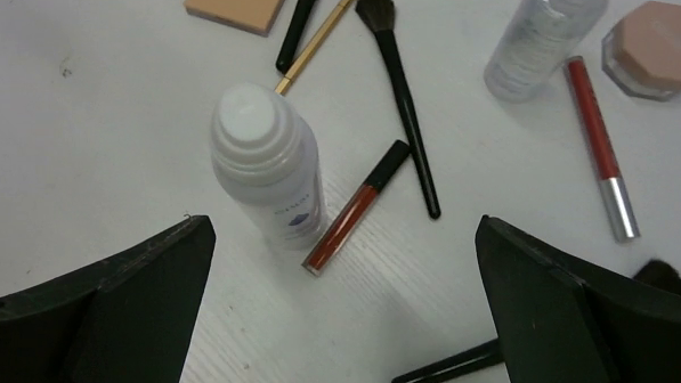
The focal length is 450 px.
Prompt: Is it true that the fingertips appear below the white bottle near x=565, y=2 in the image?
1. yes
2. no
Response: 1.

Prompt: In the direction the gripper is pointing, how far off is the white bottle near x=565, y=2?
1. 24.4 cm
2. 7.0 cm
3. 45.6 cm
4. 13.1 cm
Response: 4.

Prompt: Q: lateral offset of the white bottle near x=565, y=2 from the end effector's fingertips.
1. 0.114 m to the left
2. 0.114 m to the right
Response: 2.

